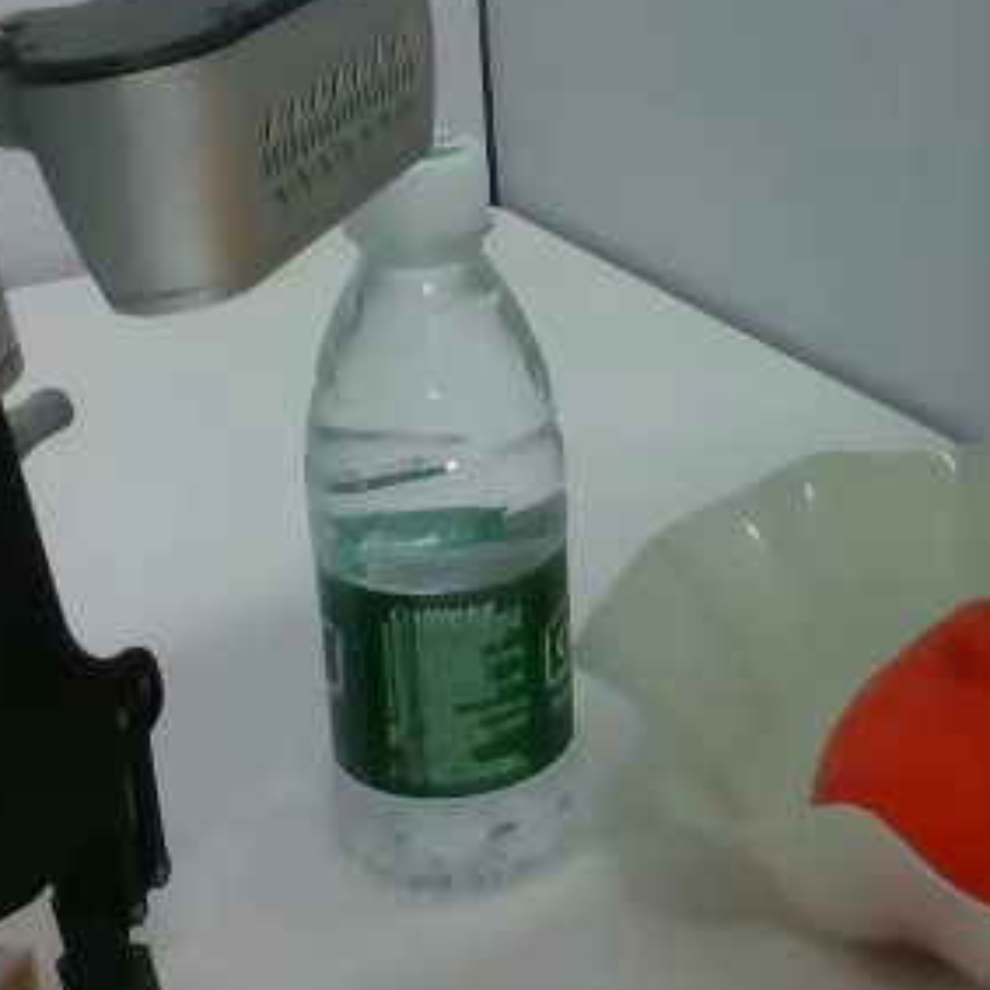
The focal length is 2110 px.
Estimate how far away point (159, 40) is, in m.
0.34
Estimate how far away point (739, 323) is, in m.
0.87
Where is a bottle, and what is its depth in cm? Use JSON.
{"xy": [439, 456], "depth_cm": 47.3}
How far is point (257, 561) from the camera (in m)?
0.68
